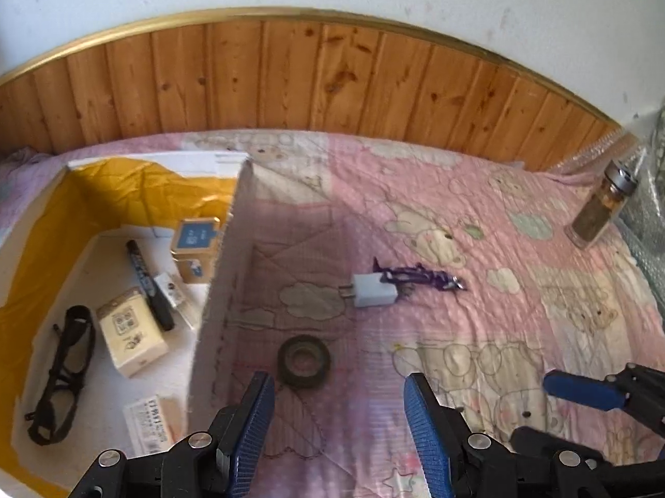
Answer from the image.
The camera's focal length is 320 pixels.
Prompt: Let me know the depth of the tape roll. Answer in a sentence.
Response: In this image, the depth of the tape roll is roughly 0.282 m.

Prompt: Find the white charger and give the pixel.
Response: (373,289)

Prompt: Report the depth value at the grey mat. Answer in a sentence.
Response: I don't see the grey mat anywhere in the frame.

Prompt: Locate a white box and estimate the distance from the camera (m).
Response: (217,285), 0.188 m

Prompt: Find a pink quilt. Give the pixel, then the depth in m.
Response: (496,316), 0.348 m

